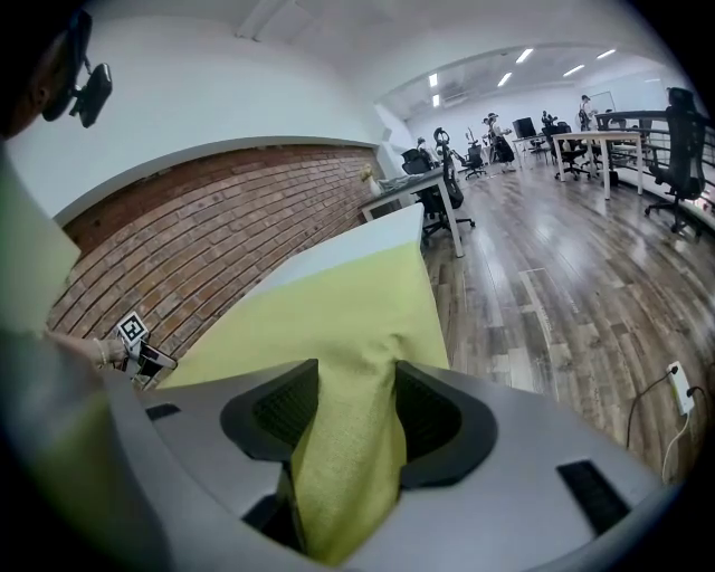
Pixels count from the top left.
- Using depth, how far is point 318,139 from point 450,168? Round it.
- ~134 centimetres
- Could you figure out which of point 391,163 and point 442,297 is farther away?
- point 391,163
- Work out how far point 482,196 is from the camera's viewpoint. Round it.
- ~256 centimetres
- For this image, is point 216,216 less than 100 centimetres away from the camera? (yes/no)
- yes
